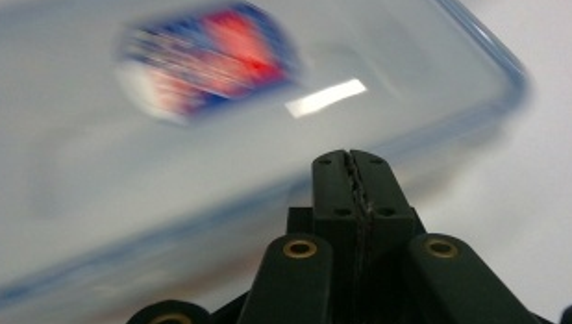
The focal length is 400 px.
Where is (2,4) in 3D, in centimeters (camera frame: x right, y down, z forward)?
(-17.9, -10.0, 26.8)

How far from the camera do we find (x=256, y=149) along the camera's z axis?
199 millimetres

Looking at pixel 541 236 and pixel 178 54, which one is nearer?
pixel 541 236

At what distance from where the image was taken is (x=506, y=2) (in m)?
0.256

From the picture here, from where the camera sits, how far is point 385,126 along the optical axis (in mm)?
204

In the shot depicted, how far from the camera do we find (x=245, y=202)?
184 mm

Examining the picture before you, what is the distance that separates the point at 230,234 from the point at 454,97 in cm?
13.8

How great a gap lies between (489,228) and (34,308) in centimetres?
19.2

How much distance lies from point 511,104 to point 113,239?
0.684 feet

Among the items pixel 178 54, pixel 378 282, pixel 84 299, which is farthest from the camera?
pixel 178 54

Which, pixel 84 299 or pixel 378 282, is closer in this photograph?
pixel 378 282

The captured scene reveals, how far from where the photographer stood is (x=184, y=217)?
7.13 inches

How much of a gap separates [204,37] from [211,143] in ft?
0.251

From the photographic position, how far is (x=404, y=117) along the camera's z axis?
0.207m

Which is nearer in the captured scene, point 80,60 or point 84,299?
point 84,299

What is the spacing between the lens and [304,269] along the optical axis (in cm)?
6.8

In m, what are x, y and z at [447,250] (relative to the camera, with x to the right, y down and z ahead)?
(0.030, 0.017, 0.073)

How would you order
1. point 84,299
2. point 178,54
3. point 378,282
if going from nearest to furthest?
point 378,282 < point 84,299 < point 178,54

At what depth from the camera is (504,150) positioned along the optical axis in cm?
19.4

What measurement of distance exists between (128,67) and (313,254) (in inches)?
7.78

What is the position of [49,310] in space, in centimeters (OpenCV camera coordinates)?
(-9.3, 5.9, 16.2)

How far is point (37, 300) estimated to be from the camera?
0.537 ft

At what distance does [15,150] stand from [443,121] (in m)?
0.215
